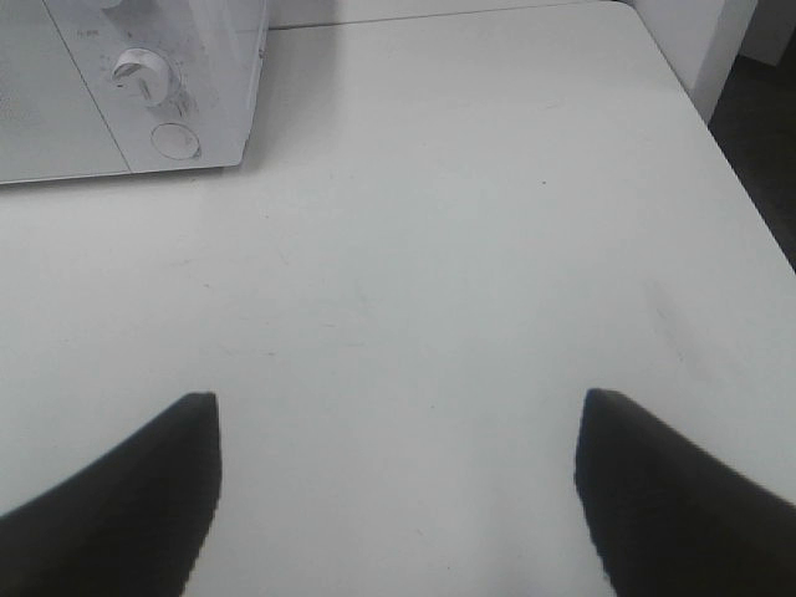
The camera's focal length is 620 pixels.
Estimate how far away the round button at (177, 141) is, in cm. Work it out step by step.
Actual size ≈ 3.6 cm
Edge pixels: (152, 141), (198, 141)
Size in pixels = 198 − 152 = 46 px
Distance from the camera = focal length × actual size ÷ size in pixels = 620 × 3.6 ÷ 46 = 48.5 cm
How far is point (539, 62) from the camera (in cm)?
62.8
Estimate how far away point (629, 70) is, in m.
0.611
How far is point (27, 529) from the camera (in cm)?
7.2
